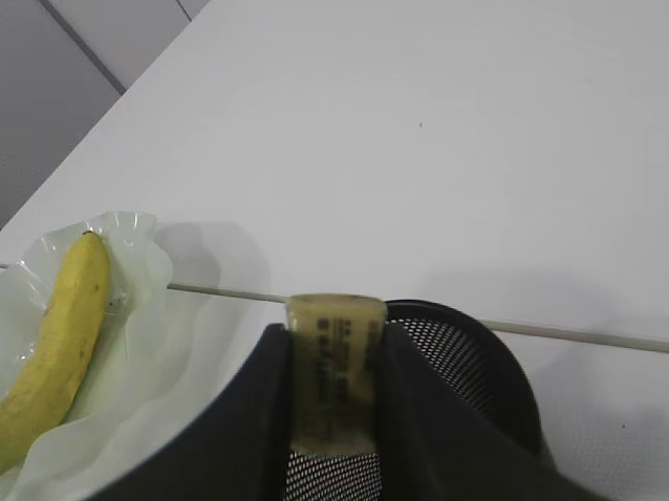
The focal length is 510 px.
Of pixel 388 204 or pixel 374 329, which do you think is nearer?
pixel 374 329

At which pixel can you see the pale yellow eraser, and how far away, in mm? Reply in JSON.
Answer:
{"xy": [332, 367], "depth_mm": 108}

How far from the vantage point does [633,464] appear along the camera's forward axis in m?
0.20

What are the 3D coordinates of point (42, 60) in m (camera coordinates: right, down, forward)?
(-0.659, -0.430, 1.159)

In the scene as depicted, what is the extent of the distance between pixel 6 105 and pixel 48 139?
0.11 m

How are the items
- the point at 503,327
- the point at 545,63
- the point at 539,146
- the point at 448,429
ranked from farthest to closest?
the point at 545,63 > the point at 539,146 > the point at 503,327 > the point at 448,429

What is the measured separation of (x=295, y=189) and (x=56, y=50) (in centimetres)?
105.9

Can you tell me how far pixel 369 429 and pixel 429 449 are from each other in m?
0.04

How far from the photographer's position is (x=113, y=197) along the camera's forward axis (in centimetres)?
56.0

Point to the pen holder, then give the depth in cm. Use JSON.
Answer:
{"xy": [492, 392], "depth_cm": 15.8}

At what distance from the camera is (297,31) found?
2.066ft

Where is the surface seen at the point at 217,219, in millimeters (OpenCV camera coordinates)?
(-100, -27, 441)

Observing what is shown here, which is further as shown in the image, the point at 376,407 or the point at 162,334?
the point at 162,334

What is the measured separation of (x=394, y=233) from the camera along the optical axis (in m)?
0.34

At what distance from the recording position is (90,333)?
0.38 m

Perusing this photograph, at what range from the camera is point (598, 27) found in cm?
37.9

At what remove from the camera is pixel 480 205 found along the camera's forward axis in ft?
1.05

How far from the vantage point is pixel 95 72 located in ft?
4.15

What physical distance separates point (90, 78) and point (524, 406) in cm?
137.5
